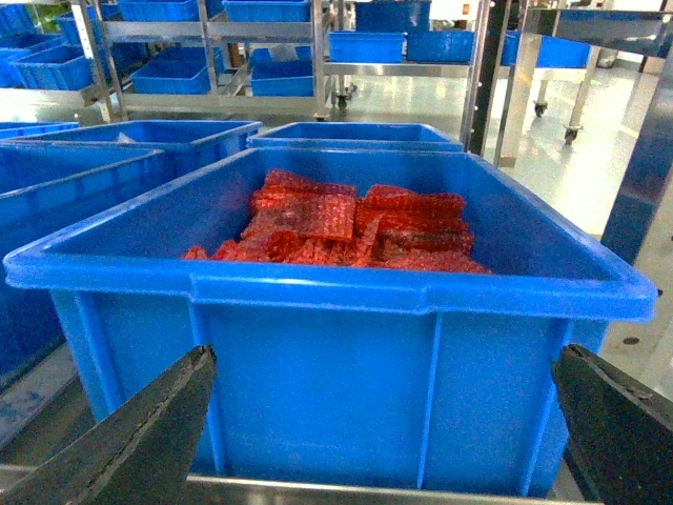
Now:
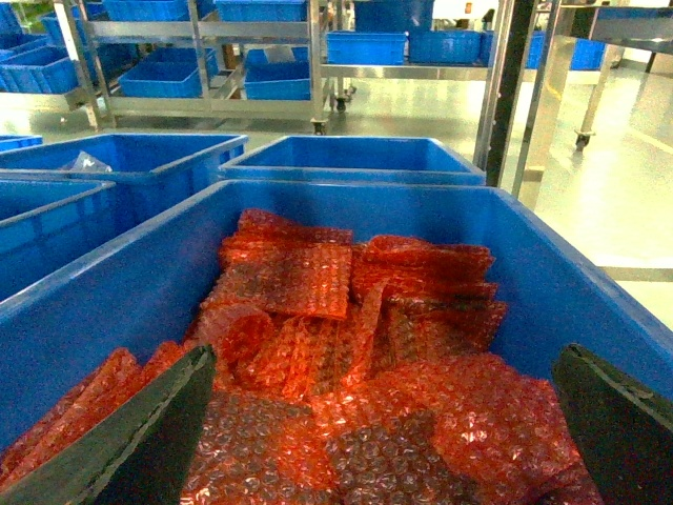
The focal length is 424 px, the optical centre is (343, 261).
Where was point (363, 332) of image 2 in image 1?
[364, 246]
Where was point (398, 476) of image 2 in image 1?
hidden
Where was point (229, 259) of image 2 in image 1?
[259, 206]
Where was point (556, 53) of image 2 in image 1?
[525, 47]
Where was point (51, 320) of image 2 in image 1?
[158, 214]
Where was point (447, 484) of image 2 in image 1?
hidden
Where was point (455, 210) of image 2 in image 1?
[438, 172]
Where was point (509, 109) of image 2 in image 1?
[488, 96]
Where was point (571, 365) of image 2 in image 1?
on the gripper
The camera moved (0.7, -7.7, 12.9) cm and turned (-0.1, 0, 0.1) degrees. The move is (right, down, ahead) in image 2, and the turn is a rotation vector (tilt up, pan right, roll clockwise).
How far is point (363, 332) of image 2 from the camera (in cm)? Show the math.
Match in image 1: (364, 246)
Lens distortion: small
Without the rotation = (364, 246) rotated by (0.1, 0, -0.1) degrees = (364, 245)
Shift in y = 245 - 332 = -87 px
Pixels from centre = 245 - 261 = -16 px
Depth = (focal length * move down - pixels from centre * move ahead) / shift = (424 * (-7.7) - (-16) * 12.9) / (-87) = (-3264.8 - (-206.4)) / (-87) = -3058.4 / (-87) = 35.2 cm
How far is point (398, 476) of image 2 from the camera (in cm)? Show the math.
Match in image 1: hidden, so can't triangulate
Depth by eye: about 21.9 cm
